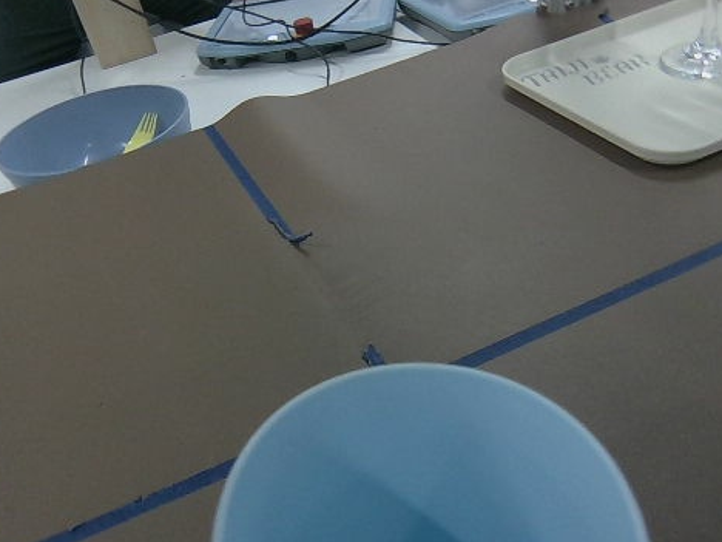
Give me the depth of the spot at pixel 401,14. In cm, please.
Approximately 111.8 centimeters
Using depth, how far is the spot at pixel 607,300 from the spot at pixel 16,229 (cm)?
Approximately 44.7 centimeters
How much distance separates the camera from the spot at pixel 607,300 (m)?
Approximately 0.398 meters
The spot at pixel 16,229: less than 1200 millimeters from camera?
Yes
